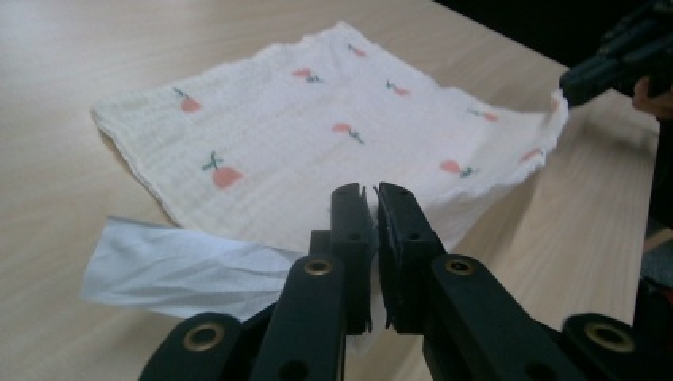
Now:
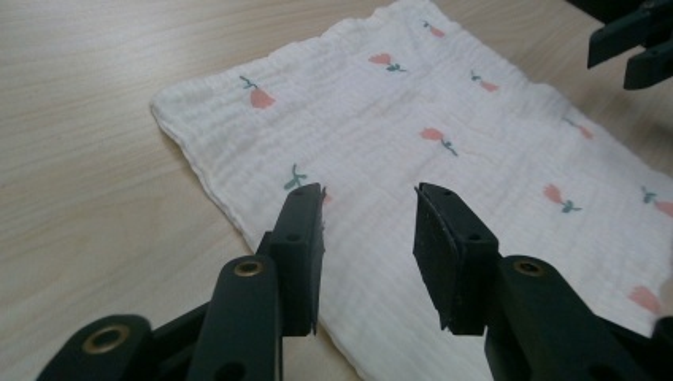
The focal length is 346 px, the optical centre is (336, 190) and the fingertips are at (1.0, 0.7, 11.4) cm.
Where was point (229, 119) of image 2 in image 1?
[159, 119]
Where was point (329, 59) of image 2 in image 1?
[255, 74]
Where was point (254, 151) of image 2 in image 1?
[180, 143]
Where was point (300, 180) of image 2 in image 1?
[217, 163]
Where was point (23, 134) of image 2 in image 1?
out of view
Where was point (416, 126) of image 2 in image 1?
[329, 122]
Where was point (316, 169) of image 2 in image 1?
[233, 155]
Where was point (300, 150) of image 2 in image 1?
[221, 141]
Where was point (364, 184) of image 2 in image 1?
[274, 165]
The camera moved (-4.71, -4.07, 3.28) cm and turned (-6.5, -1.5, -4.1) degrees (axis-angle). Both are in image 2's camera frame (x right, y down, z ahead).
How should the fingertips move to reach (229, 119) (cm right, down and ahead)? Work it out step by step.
In image 1: (159, 119)
Lens distortion: small
Corrected for the turn = (159, 119) rotated by (6.5, 1.5, 4.1) degrees = (172, 66)
Shift in x = 172 - 229 = -57 px
Pixels from centre = 172 - 336 = -164 px
Depth = (focal length * move right - pixels from centre * move ahead) / shift = (346 * (-4.71) - (-164) * 3.28) / (-57) = (-1629.66 - (-537.92)) / (-57) = -1091.74 / (-57) = 19.2 cm
Right of the camera = (x - centre x) * depth / focal length = (229 - 336) * 19.2 / 346 = -5.9 cm
Down from the camera = (y - centre y) * depth / focal length = (119 - 190) * 19.2 / 346 = -3.9 cm
From the fingertips = (right, down, depth) - fingertips = (-5.9, -3.9, 19.2) - (1.0, 0.7, 11.4) = (-6.9, -4.6, 7.8) cm
Between the fingers? no
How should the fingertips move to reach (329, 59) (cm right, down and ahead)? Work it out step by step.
In image 1: (255, 74)
Lens distortion: small
Corrected for the turn = (255, 74) rotated by (6.5, 1.5, 4.1) degrees = (271, 24)
Shift in x = 271 - 329 = -58 px
Pixels from centre = 271 - 336 = -65 px
Depth = (focal length * move right - pixels from centre * move ahead) / shift = (346 * (-4.71) - (-65) * 3.28) / (-58) = (-1629.66 - (-213.2)) / (-58) = -1416.46 / (-58) = 24.4 cm
Right of the camera = (x - centre x) * depth / focal length = (329 - 336) * 24.4 / 346 = -0.5 cm
Down from the camera = (y - centre y) * depth / focal length = (59 - 190) * 24.4 / 346 = -9.2 cm
From the fingertips = (right, down, depth) - fingertips = (-0.5, -9.2, 24.4) - (1.0, 0.7, 11.4) = (-1.5, -9.9, 13.0) cm
Between the fingers? no
